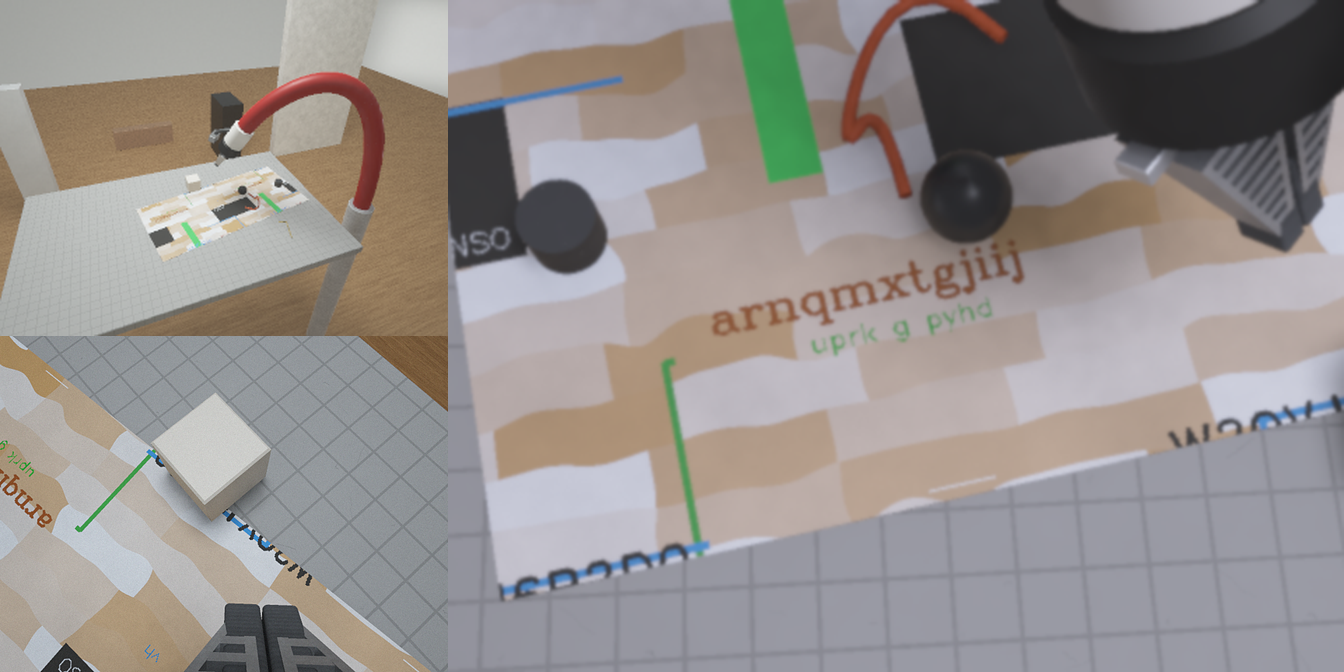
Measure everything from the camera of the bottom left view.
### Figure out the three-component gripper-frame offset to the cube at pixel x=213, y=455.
Head 19mm to the left, 37mm up and 106mm forward.

